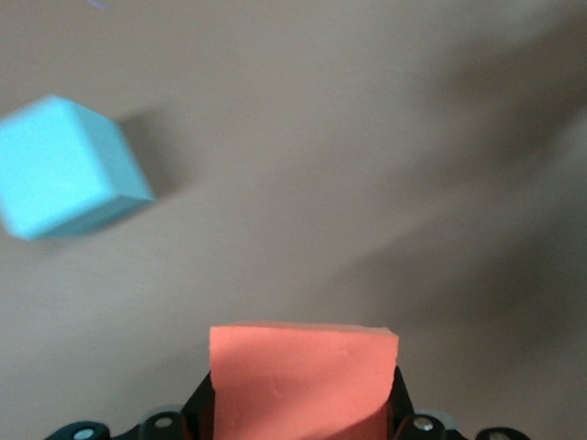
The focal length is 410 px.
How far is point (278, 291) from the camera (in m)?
0.29
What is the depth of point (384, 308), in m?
0.30
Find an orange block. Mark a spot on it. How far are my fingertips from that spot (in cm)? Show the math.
Where the fingertips would meet: at (305, 397), depth: about 16.4 cm
Orange block: at (303, 390), depth: about 12.9 cm
Forward = object depth - fingertip depth = 12.9 - 16.4 = -3.5 cm
Right of the fingertips: about 0.1 cm
Down from the fingertips: about -1.6 cm
Total distance = sqrt(forward^2 + right^2 + down^2) = sqrt((-3.5)^2 + 0.1^2 + (-1.6)^2) = 3.8 cm
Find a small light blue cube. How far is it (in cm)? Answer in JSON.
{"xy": [66, 175], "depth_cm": 23.2}
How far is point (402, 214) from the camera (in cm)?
29.5
